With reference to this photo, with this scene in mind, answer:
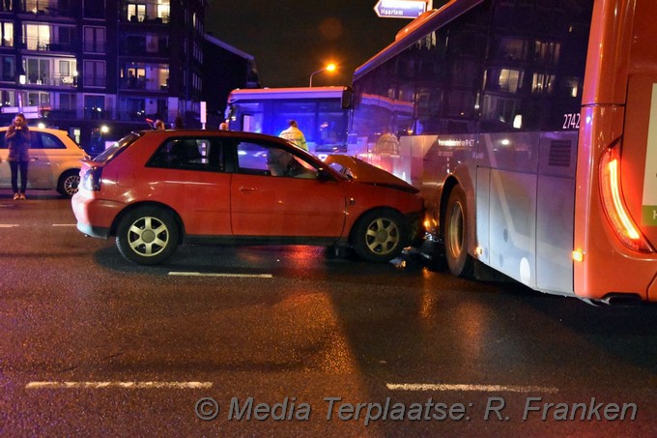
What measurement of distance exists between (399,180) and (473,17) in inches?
97.1

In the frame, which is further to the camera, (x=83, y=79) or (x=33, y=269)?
(x=83, y=79)

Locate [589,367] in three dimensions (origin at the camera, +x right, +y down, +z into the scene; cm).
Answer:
(197, 112, 463)

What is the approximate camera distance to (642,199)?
4.17m

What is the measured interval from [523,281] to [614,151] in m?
1.56

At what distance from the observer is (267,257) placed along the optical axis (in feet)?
27.9

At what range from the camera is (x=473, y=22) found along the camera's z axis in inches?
261

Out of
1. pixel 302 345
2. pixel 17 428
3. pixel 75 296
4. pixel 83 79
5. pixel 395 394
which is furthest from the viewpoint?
pixel 83 79

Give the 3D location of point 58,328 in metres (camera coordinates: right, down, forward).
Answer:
(-2.26, 0.92, 5.14)

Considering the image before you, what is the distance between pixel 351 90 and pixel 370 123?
7.27ft

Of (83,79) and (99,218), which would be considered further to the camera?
(83,79)

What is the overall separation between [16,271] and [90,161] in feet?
5.29

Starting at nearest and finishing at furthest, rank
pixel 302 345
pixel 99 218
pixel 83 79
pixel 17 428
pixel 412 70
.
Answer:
pixel 17 428 < pixel 302 345 < pixel 99 218 < pixel 412 70 < pixel 83 79

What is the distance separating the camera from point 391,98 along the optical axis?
1020 cm

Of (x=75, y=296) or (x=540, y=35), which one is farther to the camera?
(x=75, y=296)

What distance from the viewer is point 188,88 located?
59875 millimetres

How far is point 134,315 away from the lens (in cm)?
556

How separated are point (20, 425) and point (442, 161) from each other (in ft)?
18.2

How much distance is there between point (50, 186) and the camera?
1459 centimetres

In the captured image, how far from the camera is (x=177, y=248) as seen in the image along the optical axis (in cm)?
830

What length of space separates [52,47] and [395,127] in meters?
52.1

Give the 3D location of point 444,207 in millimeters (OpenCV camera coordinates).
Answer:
(1472, -147, 7750)

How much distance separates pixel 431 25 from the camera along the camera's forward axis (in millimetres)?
8062
